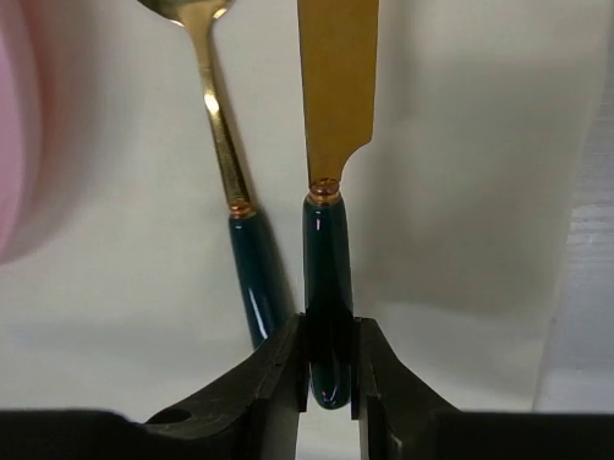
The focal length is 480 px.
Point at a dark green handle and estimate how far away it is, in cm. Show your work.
Location: (327, 246)
Edges: (306, 303), (352, 302)
Apparent size = sqrt((352 - 306)^2 + (303 - 302)^2) = 46 px
Physical size: about 1.3 cm
Distance = focal length * physical size / apparent size = 480 * 1.3 / 46 = 13.6 cm
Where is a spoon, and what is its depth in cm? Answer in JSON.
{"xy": [193, 1], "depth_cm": 12.4}
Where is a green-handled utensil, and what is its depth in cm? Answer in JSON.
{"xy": [336, 6], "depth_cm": 9.6}
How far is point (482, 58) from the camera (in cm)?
11.9
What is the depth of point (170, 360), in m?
0.201
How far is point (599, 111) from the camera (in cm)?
12.4
